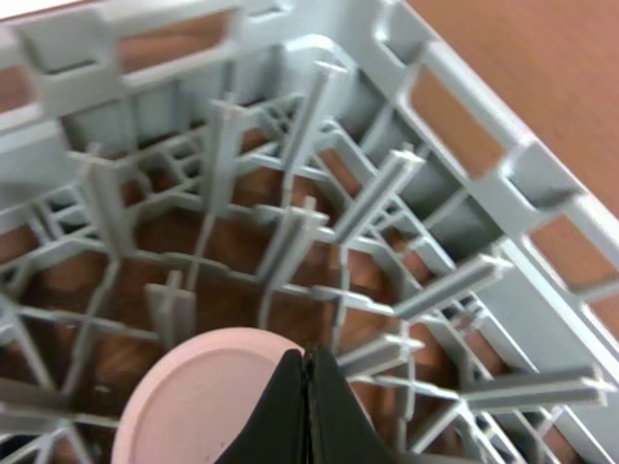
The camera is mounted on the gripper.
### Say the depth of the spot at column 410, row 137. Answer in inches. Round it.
About 9 inches.

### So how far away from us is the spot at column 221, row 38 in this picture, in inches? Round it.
About 9 inches.

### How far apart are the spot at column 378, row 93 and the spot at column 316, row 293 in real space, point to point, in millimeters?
About 119 millimeters.

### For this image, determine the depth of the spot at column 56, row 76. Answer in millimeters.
About 162 millimeters.

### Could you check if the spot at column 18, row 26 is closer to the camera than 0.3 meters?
Yes.

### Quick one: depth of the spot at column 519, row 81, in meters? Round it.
About 0.22 meters.

